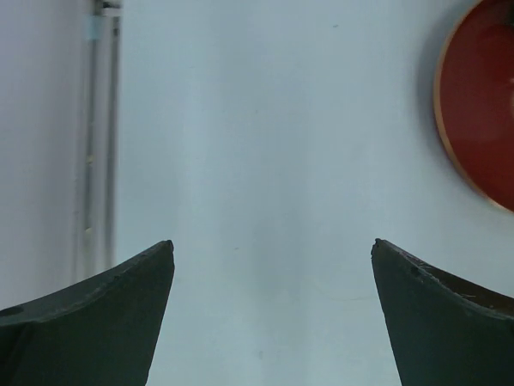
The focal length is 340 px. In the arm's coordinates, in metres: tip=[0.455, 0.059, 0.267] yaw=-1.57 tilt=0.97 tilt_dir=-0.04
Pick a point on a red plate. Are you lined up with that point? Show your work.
Red plate: at (491, 88)
Going straight down, the gripper lands at: (265, 241)
Offset right in the picture ≈ 0.287 m
Offset up in the picture ≈ 0.190 m
Picture right, in the arm's axes = (cos(yaw), sin(yaw)) = (cos(-1.57), sin(-1.57)) = (0.001, -1.000)
Picture up, in the arm's axes = (-sin(yaw), cos(yaw)) = (1.000, 0.001)
Move = offset right × picture right + offset up × picture up = 0.287 × (0.001, -1.000) + 0.190 × (1.000, 0.001) = (0.190, -0.287) m
New position = tip + move = (0.455, 0.059) + (0.190, -0.287) = (0.645, -0.228) m
Length of the move = √(0.190² + (-0.287)²) = 0.344 m
Lined up (within 0.02 m)? 0.344 ≥ 0.02, so no
